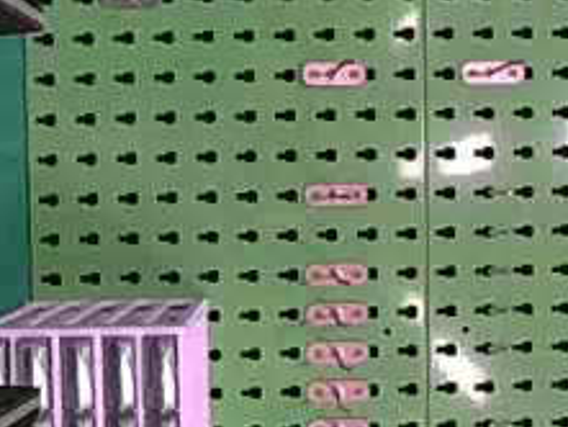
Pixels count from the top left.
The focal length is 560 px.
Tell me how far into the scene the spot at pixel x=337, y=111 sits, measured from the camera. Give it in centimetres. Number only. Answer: 68.8
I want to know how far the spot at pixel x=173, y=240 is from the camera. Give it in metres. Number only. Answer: 0.706
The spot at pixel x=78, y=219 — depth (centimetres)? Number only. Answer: 69.5
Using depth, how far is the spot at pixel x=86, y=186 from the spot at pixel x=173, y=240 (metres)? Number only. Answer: 0.127
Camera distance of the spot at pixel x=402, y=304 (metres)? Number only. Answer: 0.698
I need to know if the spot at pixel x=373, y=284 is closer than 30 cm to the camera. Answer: no
